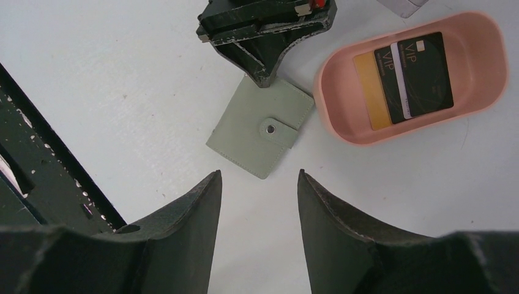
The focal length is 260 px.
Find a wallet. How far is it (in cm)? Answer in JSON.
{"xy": [254, 134], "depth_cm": 28.8}
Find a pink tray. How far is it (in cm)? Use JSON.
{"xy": [472, 36], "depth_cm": 27.6}
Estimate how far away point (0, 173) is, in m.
0.291
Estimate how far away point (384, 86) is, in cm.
29.3
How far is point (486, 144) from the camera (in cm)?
31.0
